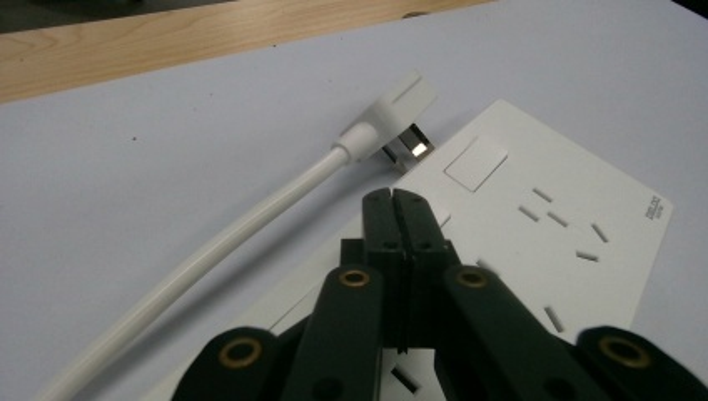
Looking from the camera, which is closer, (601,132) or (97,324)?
(97,324)

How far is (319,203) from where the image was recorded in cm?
15.1

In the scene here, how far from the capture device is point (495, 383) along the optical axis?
5.1 centimetres

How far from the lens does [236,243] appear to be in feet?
0.36

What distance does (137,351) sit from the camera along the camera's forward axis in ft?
0.36

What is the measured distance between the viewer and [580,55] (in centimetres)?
26.2

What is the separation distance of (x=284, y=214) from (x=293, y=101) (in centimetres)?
7.0

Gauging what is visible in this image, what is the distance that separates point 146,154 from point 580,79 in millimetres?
264

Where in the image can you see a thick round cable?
[207, 254]

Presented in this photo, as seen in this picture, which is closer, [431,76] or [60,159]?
[60,159]

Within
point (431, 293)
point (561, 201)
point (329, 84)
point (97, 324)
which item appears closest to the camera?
point (431, 293)

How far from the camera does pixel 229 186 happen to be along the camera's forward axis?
14.9 cm

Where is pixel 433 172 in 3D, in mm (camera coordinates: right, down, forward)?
(29, -10, 135)

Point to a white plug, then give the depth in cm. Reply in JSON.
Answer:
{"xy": [393, 114], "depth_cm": 13.9}

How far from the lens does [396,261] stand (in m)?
0.08

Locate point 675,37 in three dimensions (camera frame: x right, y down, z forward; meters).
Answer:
(0.271, -0.138, 0.304)

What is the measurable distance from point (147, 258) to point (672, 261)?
0.711 feet

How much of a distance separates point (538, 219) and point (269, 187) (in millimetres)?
105

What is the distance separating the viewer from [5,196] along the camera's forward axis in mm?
132
